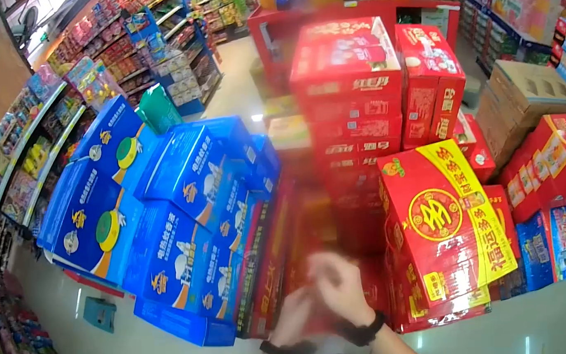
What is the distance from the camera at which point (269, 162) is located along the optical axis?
1.797 feet

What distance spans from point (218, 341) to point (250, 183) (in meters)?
0.31

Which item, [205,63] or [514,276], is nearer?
[514,276]

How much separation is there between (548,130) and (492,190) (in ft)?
1.32

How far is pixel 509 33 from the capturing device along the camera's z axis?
1312mm

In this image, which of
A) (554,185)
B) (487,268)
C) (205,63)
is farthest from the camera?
(205,63)

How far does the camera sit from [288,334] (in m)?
0.39

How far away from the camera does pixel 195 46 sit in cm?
257.1

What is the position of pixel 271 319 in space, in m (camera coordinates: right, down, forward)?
(-0.035, 0.318, 0.505)

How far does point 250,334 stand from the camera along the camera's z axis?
419mm

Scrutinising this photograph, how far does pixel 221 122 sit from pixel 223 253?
22.6cm

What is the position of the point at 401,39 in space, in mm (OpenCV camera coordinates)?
(268, -335, 491)

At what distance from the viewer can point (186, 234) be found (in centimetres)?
34.0

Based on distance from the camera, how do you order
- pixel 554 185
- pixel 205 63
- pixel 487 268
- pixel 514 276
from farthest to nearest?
pixel 205 63, pixel 514 276, pixel 554 185, pixel 487 268

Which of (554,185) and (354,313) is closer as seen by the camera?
(354,313)

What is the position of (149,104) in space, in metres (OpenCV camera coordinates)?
(-0.268, -0.143, 0.436)

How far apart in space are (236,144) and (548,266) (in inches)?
41.01

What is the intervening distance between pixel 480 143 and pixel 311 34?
0.87 metres

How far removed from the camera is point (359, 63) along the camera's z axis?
40.7cm

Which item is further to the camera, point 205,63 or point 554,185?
point 205,63

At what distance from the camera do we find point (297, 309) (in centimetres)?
41.9

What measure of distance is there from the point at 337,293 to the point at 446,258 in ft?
0.75

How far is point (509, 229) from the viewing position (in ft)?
2.18
